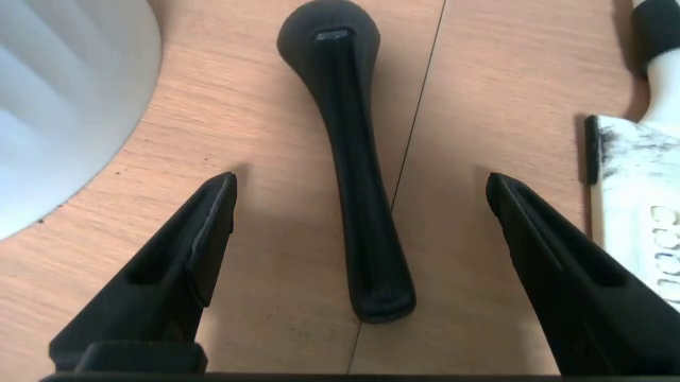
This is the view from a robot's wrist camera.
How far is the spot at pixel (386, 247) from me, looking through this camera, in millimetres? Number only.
120
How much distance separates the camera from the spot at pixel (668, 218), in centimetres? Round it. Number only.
12
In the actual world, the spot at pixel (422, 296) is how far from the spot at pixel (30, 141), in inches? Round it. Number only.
6
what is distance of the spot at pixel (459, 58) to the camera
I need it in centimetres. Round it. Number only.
16
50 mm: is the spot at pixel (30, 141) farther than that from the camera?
Yes
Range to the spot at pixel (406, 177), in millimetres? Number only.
139
